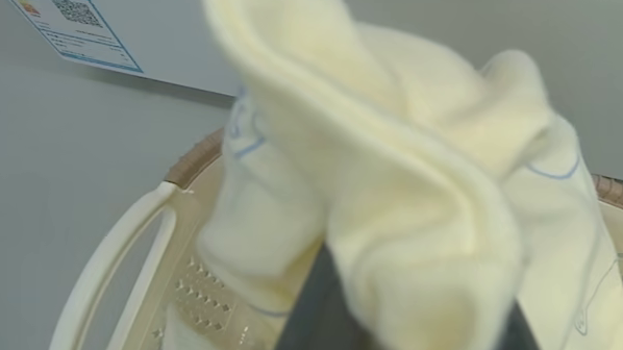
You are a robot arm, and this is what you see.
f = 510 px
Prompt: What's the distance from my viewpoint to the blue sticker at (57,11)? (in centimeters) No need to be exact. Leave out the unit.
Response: 34

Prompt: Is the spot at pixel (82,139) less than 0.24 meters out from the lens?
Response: No.

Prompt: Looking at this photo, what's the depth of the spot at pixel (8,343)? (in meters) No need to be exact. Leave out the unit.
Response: 0.37

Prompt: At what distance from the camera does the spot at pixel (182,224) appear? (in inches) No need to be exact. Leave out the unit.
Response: 10

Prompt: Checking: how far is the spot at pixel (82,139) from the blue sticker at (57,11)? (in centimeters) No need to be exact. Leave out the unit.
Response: 10

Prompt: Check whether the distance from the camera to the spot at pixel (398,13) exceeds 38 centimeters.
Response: No.

